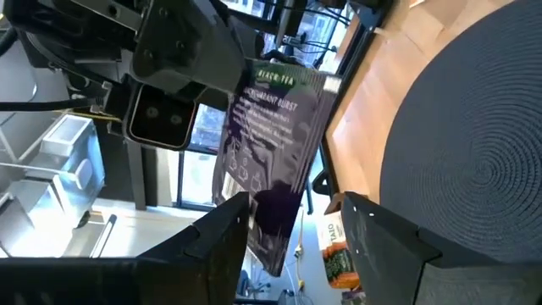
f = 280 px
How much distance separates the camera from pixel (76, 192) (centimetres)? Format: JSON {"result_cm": 367.5}
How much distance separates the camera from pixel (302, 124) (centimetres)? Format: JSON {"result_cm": 10.3}
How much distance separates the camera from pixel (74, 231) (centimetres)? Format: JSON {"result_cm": 396.2}
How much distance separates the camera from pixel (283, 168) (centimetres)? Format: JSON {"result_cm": 10.9}
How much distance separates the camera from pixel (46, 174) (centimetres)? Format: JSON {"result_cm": 323.7}
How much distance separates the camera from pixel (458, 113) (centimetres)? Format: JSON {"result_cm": 35.2}
